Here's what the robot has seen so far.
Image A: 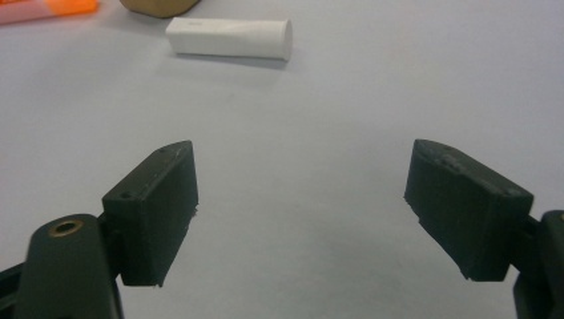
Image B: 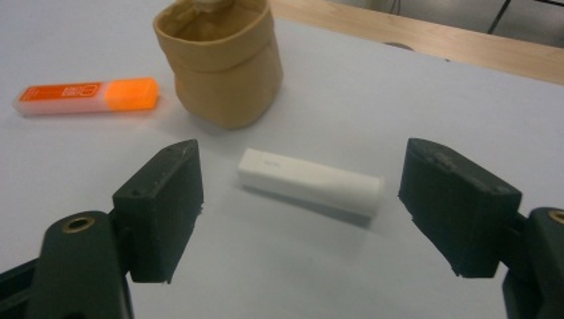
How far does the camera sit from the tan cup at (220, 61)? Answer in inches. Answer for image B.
7.1 in.

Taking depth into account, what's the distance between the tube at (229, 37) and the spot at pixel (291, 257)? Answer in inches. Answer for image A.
5.9 in.

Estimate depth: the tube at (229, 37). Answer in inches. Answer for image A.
7.8 in.

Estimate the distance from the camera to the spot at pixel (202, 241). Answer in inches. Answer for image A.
5.5 in.

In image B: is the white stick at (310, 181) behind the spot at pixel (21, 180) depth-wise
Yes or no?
No.

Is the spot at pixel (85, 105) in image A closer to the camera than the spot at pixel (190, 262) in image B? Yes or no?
No.

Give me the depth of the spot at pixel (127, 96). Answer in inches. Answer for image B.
9.0 in.

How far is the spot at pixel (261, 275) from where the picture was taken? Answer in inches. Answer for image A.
5.0 in.

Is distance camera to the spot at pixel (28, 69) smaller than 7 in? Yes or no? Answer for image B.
No.

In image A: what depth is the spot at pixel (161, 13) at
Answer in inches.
9.6 in.

